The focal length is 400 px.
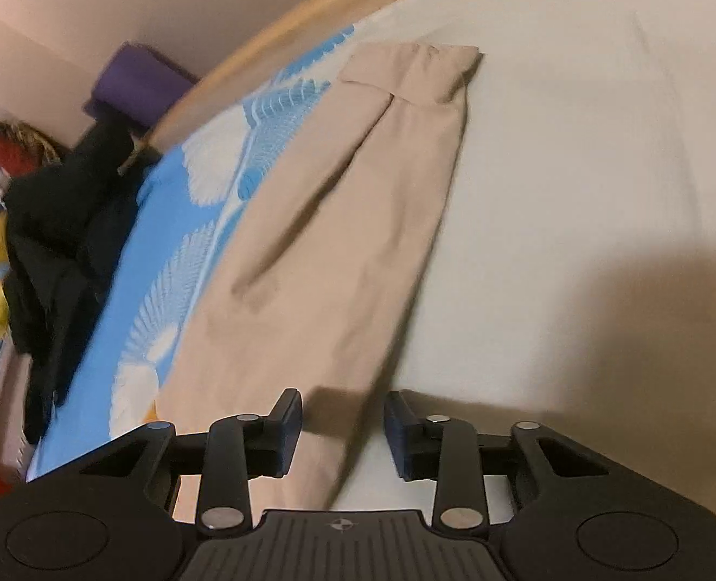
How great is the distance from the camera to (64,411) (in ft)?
1.924

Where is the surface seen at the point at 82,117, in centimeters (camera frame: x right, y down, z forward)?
(-84.2, -54.7, 95.8)

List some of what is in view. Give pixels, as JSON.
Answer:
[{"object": "outstretched sleeve", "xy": [336, 245]}]

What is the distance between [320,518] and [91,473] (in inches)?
1.90

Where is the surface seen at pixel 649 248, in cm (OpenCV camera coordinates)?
(9.9, -1.5, 11.1)

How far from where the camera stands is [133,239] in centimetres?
59.6

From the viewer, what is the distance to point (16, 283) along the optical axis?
0.602m

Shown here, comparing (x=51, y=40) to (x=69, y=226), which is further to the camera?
(x=51, y=40)

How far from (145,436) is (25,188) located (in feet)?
2.451

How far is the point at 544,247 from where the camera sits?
5.46 inches

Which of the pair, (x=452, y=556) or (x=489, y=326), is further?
(x=489, y=326)

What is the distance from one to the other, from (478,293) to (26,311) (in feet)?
2.809

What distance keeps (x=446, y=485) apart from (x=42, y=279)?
2.633 feet

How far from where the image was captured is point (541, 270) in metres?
0.137

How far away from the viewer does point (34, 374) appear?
69.1 centimetres

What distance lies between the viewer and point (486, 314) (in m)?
0.144

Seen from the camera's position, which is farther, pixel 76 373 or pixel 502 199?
pixel 76 373

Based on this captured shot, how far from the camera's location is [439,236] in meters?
0.173
